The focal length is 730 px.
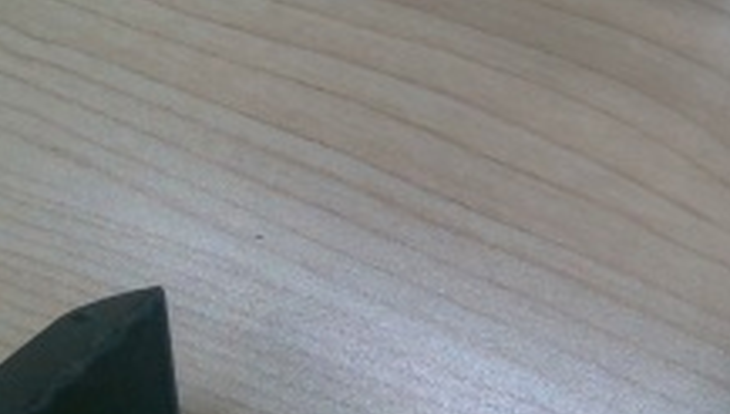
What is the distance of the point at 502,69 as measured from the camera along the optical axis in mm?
131

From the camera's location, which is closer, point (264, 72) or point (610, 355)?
point (610, 355)

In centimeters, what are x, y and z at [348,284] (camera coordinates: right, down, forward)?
(-0.2, 1.2, 11.1)

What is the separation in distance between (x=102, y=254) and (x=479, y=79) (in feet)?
0.23

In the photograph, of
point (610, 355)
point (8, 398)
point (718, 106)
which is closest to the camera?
point (8, 398)

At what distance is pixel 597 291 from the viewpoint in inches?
4.19

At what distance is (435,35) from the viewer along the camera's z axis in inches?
5.39

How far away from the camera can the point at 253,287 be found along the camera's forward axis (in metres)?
0.11

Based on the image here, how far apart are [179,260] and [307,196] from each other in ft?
0.07

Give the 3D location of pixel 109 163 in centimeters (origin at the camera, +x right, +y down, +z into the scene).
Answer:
(-4.2, -0.7, 12.8)

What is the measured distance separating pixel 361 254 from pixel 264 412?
28 mm

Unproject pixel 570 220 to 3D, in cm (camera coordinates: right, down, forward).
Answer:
(3.3, 0.2, 11.3)

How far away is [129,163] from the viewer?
127 millimetres

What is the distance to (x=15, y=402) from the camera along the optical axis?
0.06 meters

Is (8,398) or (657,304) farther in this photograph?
(657,304)

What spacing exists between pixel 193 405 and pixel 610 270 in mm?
64

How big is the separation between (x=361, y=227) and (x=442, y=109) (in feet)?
0.09

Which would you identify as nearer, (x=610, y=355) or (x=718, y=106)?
(x=610, y=355)

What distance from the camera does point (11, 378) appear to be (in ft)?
0.22

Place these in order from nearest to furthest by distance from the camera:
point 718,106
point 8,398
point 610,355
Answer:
point 8,398 < point 610,355 < point 718,106

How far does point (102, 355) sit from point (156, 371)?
0.41 inches

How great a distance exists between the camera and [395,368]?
10.3 centimetres

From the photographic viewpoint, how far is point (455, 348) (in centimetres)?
10.4
